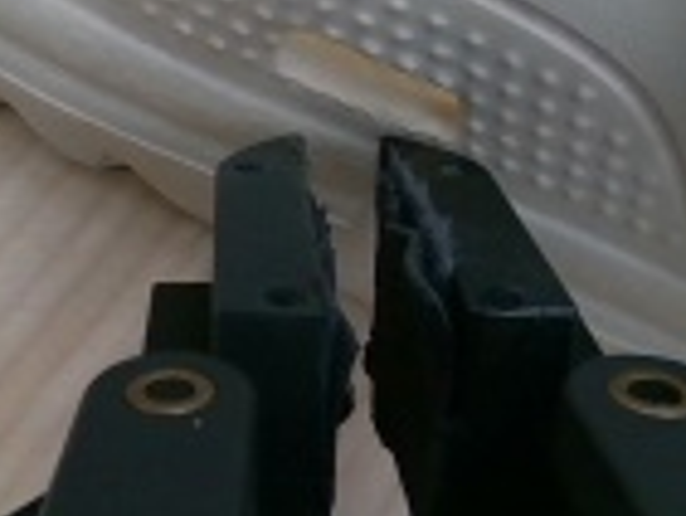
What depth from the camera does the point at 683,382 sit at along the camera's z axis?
7.2cm

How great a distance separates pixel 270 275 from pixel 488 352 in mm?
17

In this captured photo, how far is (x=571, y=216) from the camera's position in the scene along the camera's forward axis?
0.338ft

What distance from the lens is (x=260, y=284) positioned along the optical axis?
0.258 ft

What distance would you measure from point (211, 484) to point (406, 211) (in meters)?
0.037

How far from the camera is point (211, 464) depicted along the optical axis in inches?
2.56

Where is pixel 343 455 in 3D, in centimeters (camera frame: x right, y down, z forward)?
(0.0, 2.3, 12.7)

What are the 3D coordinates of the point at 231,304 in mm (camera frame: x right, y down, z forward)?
(-8, 3, 76)

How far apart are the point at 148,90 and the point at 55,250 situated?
3.3 cm

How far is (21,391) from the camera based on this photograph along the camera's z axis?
0.392 ft

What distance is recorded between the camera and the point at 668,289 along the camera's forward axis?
106 millimetres

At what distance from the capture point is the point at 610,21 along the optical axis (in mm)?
102

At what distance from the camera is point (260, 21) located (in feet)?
0.309

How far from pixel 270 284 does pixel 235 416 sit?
13mm

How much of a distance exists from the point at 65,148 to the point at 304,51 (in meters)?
0.041

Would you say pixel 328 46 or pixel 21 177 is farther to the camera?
pixel 21 177

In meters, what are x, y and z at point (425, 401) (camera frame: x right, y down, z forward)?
(0.006, 0.011, 0.085)

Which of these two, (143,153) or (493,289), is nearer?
(493,289)

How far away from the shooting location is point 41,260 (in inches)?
4.82

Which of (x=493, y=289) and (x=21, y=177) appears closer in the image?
(x=493, y=289)

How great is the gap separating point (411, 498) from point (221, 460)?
27 mm
